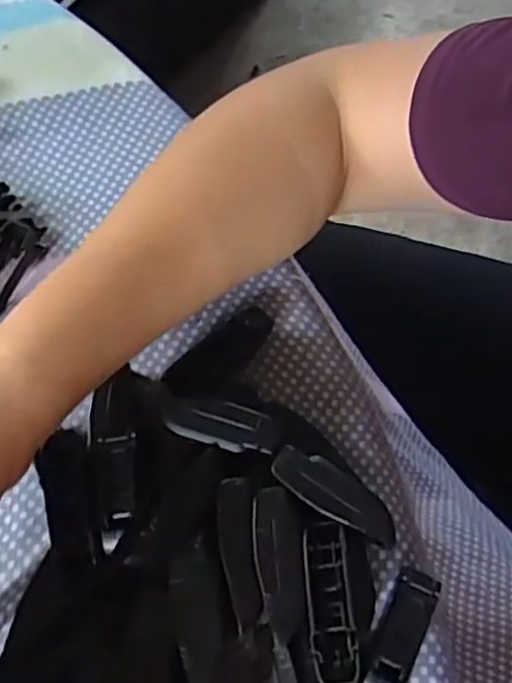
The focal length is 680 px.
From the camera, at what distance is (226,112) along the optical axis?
0.984 ft

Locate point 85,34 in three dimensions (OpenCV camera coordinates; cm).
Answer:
(-10.1, -18.3, 41.1)

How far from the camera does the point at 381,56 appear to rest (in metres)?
0.316

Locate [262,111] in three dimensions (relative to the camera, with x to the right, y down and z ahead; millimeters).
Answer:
(3, -103, 304)

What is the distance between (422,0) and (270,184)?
4.750 feet

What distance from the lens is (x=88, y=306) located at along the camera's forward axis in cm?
25.1

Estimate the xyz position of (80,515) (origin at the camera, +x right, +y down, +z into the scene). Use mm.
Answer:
(-68, 68, 276)

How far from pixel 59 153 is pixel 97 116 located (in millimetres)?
31

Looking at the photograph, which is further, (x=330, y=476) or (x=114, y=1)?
(x=114, y=1)

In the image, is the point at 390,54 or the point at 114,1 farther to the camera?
the point at 114,1

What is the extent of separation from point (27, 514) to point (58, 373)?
9.5cm

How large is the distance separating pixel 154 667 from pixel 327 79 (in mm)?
256

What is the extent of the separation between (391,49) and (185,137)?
11.1 centimetres

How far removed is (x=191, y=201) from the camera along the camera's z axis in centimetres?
27.6

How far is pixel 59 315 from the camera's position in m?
0.247

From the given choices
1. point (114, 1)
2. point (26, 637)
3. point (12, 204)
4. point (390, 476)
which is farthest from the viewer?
point (114, 1)

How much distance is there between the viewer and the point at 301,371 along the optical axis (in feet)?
1.052

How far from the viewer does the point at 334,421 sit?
12.22 inches

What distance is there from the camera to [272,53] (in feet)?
4.742

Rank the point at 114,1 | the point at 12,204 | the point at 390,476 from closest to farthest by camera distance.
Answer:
the point at 390,476, the point at 12,204, the point at 114,1

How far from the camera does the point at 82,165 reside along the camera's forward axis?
37.7 centimetres

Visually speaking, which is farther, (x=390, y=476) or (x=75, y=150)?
(x=75, y=150)

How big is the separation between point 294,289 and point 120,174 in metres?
0.117
